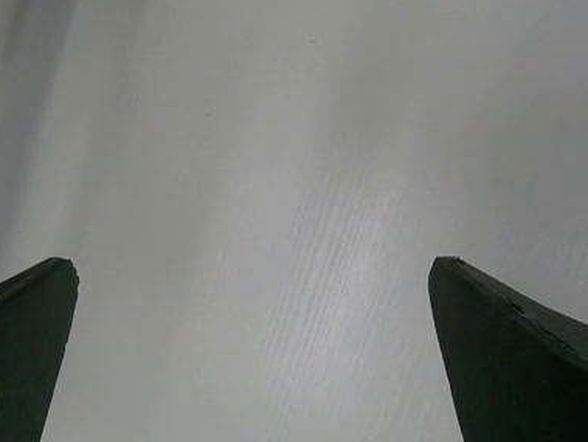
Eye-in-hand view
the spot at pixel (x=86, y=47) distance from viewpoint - 44.5 cm.
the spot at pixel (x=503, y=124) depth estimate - 26.1 cm.
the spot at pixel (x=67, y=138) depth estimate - 44.7 cm.
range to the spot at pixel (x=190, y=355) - 35.5 cm.
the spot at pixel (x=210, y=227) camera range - 35.5 cm.
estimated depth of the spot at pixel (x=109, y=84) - 42.3 cm.
